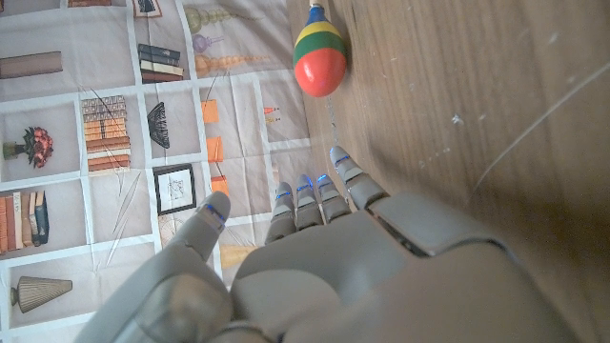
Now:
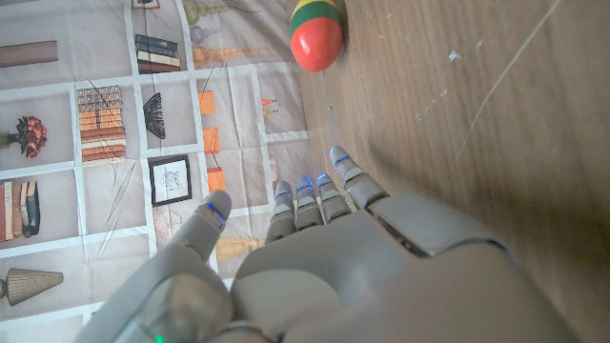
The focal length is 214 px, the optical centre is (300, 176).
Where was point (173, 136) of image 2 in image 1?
[177, 145]
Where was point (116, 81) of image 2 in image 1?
[120, 91]
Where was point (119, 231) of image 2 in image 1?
[126, 239]
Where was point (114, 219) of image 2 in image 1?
[121, 228]
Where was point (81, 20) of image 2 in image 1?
[84, 30]
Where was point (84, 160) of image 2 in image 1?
[90, 170]
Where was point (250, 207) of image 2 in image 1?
[253, 215]
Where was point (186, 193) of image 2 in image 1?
[191, 202]
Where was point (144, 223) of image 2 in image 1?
[150, 231]
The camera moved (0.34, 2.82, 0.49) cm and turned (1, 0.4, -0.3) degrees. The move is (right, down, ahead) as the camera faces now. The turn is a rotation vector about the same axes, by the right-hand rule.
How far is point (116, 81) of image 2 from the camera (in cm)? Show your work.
In image 1: (120, 91)
Lens distortion: small, but non-square pixels can throw off triangulation
Depth by eye ≈ 53.5 cm
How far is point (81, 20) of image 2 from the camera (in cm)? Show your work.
In image 1: (84, 30)
Lens distortion: small, but non-square pixels can throw off triangulation
Depth by eye ≈ 54.1 cm
